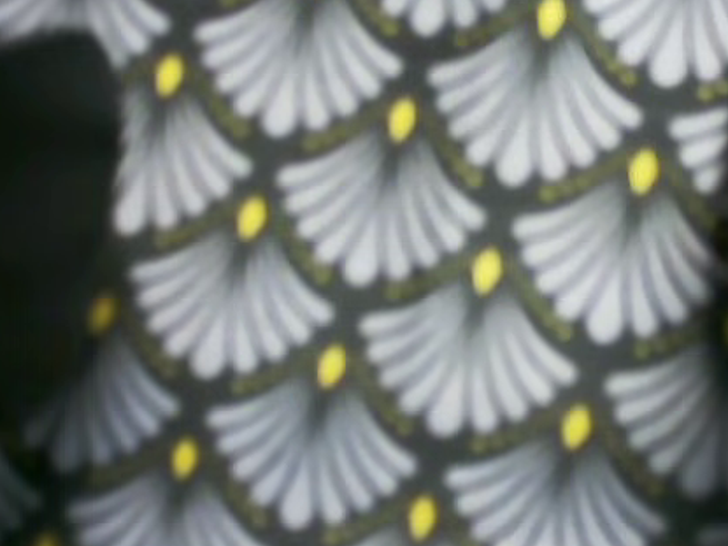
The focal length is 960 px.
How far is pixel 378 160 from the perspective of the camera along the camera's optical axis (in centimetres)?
14.8

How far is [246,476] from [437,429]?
3.1cm

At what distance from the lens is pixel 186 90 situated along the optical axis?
153mm

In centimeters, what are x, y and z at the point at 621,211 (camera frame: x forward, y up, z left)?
(14.1, 0.9, -3.9)

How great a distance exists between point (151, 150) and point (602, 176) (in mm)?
71

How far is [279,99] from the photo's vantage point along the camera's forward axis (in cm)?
15.0

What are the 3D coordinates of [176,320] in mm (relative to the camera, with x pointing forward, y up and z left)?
(158, -7, 29)

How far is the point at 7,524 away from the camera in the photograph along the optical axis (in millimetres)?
166

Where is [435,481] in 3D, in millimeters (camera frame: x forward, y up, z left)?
(151, -32, -12)

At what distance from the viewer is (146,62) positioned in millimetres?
154

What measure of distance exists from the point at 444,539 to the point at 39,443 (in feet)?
0.22

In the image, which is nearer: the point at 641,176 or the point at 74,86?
the point at 74,86

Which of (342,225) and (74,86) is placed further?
(342,225)

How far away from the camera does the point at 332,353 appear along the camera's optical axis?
15.3cm

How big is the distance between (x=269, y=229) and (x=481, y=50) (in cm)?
4.3

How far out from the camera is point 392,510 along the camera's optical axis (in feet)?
0.50

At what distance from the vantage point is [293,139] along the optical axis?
0.15m

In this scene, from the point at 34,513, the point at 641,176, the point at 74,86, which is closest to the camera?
the point at 74,86

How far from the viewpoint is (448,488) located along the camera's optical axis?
0.15 metres

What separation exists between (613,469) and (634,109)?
2.14 inches

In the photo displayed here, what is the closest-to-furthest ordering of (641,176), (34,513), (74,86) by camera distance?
(74,86), (641,176), (34,513)
